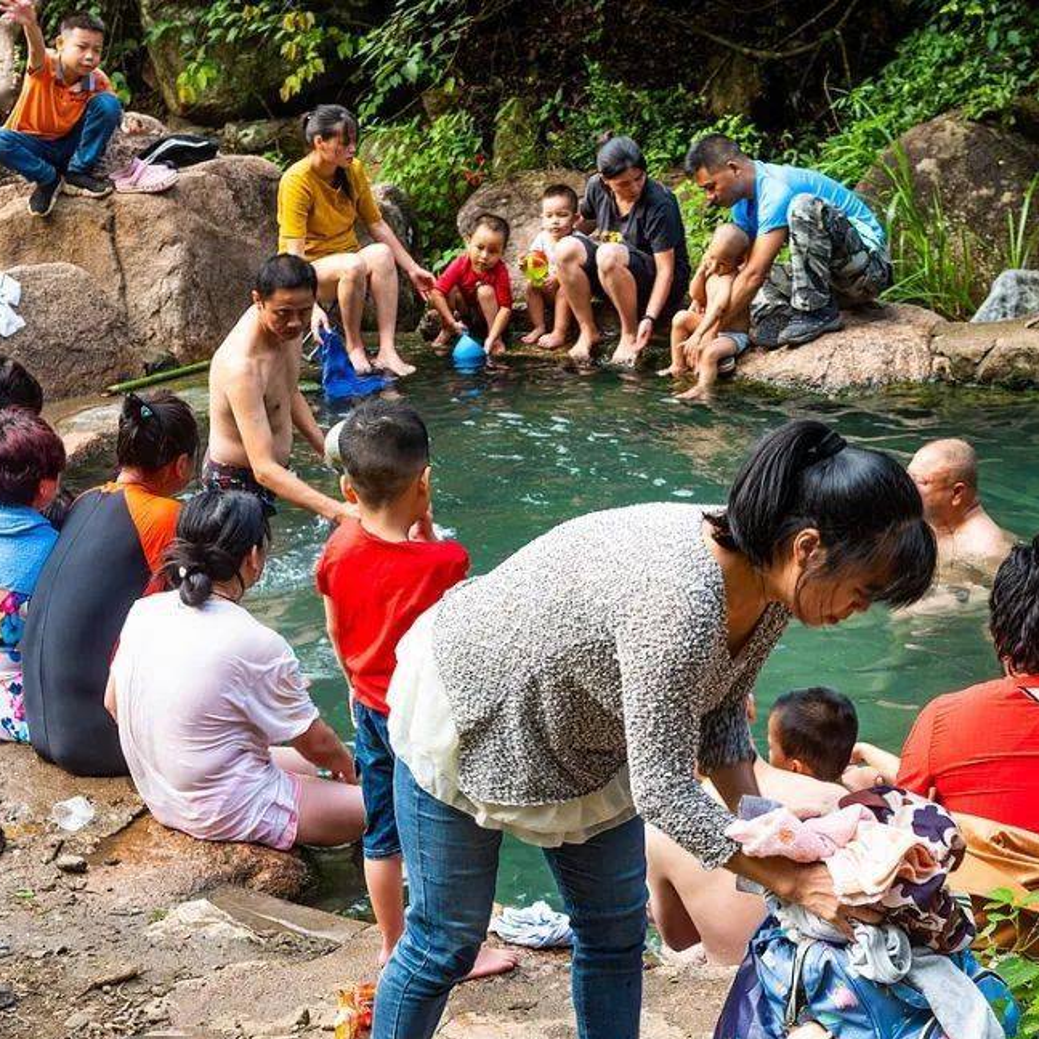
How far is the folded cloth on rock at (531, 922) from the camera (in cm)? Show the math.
Opposite edges: (490, 930), (569, 922)
Actual size: about 21.6 cm
Size in the image = sqrt((569 - 490)^2 + (930 - 922)^2) = 79 px
Focal length: about 1590 px
Distance from the camera = focal length * actual size / size in the image = 1590 * 21.6 / 79 = 434.7 cm
